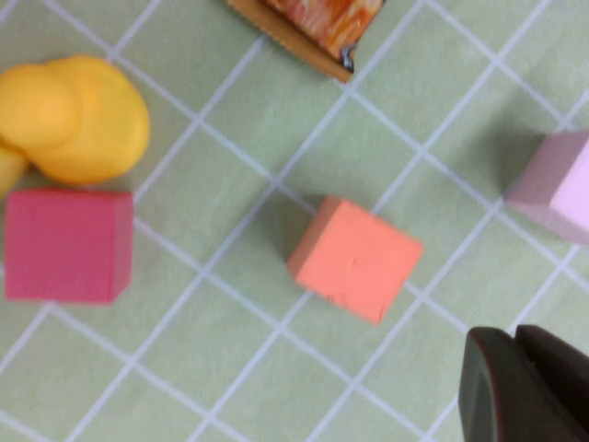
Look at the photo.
I want to know how far the point at 524,226 is from the camera. 245 mm
What's the z-distance of the point at 550,221 from the camera? 228 mm
Is the point at 193,43 less than 440 mm away from where the picture was taken? Yep
